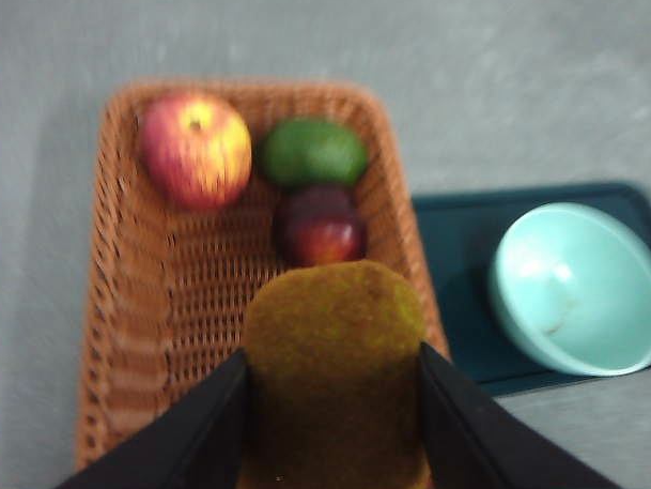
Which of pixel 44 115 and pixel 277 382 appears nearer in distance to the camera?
pixel 277 382

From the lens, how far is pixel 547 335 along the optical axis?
36.6 cm

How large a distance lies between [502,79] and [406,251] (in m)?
0.282

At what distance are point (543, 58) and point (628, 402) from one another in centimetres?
35.6

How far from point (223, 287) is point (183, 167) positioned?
0.085 m

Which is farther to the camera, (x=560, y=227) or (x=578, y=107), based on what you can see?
(x=578, y=107)

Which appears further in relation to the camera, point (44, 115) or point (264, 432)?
point (44, 115)

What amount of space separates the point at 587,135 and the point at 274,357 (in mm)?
477

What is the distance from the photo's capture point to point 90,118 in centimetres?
39.3

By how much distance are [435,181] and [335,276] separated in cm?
32.4

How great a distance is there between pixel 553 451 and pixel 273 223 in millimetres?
278

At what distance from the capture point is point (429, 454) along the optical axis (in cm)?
10.6

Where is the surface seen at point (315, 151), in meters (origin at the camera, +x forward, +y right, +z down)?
(0.336, -0.007, -0.065)

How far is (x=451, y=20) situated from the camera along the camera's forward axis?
0.523m

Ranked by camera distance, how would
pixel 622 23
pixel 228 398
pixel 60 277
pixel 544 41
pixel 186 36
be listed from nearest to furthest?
pixel 228 398 → pixel 60 277 → pixel 186 36 → pixel 544 41 → pixel 622 23

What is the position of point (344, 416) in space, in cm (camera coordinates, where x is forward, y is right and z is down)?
(10.1, 0.4, 3.6)

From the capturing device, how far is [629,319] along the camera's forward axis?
34.6cm

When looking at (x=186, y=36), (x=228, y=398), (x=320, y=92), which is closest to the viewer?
(x=228, y=398)

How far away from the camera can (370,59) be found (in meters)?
0.476

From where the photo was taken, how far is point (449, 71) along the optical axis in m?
0.487

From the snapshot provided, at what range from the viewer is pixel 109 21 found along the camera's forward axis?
0.442 meters

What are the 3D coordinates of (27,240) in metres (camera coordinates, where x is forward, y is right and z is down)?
(0.341, -0.206, -0.003)

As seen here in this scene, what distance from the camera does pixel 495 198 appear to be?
41.9 centimetres
